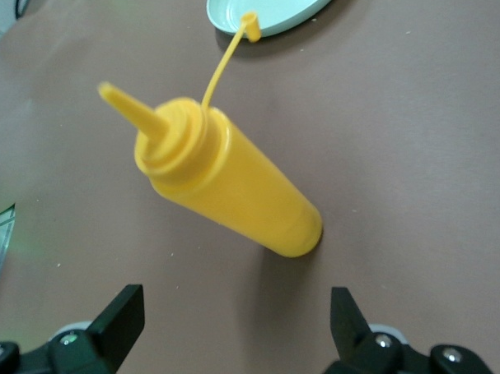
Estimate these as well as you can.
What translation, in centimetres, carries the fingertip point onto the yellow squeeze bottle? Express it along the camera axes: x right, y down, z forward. -1.5, -6.7, -3.5
